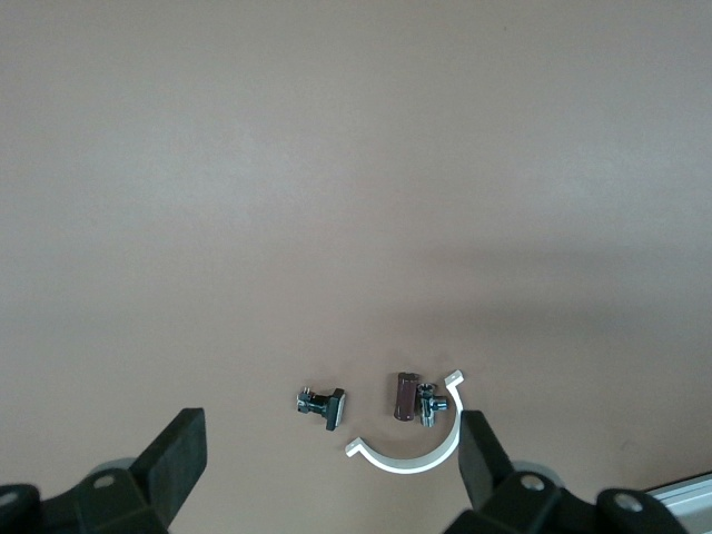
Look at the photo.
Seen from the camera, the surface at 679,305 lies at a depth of 23 inches.
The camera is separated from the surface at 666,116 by 22 inches.
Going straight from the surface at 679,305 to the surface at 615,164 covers 9 inches.
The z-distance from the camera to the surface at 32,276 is 24 inches.
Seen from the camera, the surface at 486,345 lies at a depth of 24 inches.
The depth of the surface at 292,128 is 22 inches.
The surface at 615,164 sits 22 inches from the camera.
